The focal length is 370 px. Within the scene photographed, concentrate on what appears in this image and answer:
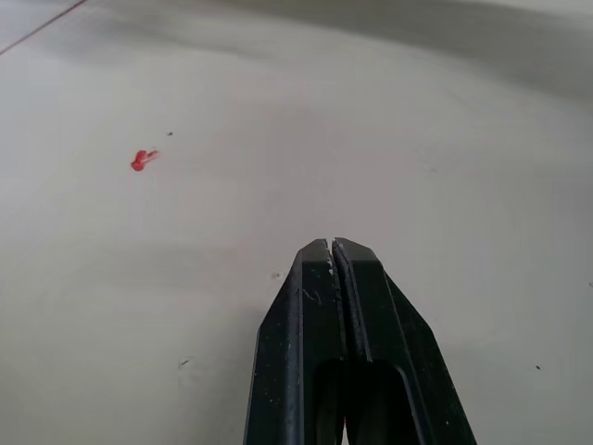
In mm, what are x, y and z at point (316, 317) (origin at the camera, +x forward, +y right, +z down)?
(63, 3, 16)

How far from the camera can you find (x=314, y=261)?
0.248 feet

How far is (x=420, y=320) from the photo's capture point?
66 millimetres

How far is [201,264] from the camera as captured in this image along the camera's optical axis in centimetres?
12.3

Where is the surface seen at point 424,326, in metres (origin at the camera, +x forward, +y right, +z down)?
(0.065, 0.023, 0.019)

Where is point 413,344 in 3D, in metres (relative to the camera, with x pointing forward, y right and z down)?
(0.061, 0.020, 0.021)

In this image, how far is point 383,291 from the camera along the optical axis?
69 mm

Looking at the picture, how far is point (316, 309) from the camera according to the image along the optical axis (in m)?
0.06

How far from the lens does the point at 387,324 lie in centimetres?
6.3

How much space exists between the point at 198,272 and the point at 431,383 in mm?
85

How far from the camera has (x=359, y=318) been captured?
0.06 metres

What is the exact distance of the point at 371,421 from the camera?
0.06 m

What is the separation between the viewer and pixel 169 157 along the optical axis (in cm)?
16.1
